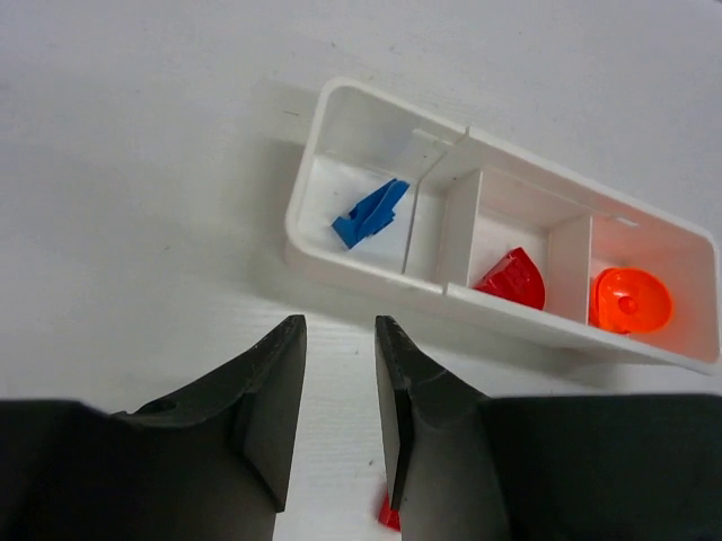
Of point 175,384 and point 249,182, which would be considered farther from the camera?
point 249,182

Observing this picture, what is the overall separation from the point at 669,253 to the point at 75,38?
1.319ft

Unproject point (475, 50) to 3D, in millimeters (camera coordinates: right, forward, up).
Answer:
(88, 345, 179)

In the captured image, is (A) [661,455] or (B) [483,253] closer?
(A) [661,455]

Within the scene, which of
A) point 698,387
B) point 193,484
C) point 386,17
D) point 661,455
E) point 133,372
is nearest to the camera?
point 661,455

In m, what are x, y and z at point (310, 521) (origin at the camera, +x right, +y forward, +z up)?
(-0.028, 0.229, -0.128)

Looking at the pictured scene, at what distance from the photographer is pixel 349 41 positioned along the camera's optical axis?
0.306 metres

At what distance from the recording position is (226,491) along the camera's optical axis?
0.061 m

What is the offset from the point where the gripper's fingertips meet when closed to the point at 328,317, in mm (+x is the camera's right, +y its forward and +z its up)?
(-14, 107, -7)

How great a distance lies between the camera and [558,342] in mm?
278

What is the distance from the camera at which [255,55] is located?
278mm

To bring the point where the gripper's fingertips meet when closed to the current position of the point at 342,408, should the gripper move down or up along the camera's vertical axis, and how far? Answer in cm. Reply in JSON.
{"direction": "down", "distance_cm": 5.8}

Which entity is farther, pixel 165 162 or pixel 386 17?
pixel 386 17

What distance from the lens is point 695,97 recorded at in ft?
1.425

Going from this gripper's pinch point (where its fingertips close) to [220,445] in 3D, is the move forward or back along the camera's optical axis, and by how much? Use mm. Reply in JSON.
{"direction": "back", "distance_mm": 92}

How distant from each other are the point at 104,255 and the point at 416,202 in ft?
0.604

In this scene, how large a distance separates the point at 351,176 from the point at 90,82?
0.505 feet

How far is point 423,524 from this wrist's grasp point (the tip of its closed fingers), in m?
0.086

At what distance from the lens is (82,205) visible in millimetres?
225

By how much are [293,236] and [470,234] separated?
0.358 ft

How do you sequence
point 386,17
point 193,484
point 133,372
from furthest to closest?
point 386,17 > point 133,372 > point 193,484

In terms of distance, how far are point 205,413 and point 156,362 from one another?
0.566ft

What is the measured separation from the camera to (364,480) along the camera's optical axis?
24.3 cm

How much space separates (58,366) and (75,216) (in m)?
0.075

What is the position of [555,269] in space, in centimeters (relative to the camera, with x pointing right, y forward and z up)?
(13.4, 30.6, 0.5)

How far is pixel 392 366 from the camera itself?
0.318 feet

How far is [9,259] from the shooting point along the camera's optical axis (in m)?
0.209
